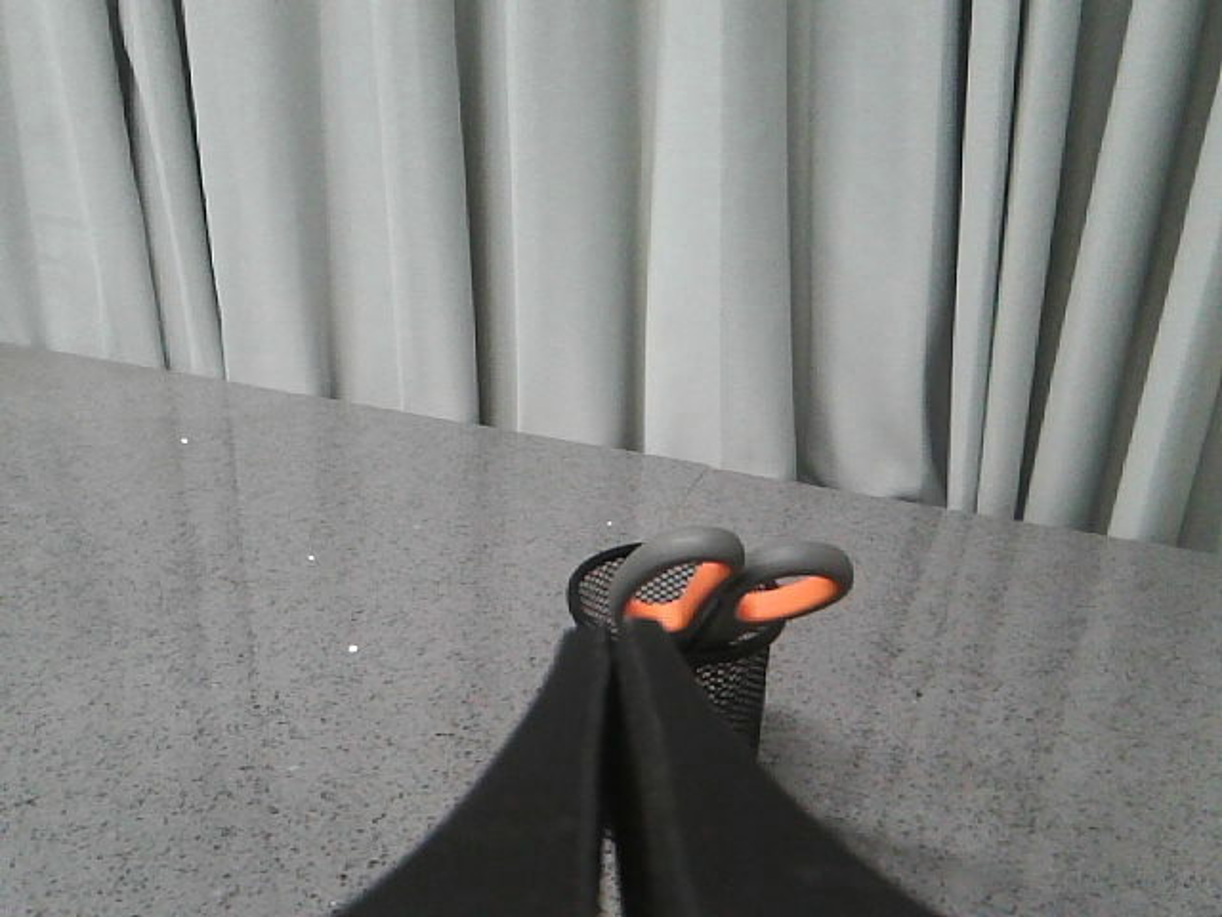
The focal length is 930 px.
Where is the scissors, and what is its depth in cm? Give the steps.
Location: (736, 591)
Endpoints: (615, 574), (829, 604)
Apparent size = √((829 − 615)² + (604 − 574)²) = 216 px
True size ≈ 6.8 cm
Depth = focal length × true size ÷ apparent size = 930 × 6.8 ÷ 216 = 29.3 cm
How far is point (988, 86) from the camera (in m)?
0.613
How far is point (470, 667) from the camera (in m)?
0.490
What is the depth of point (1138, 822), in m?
0.405
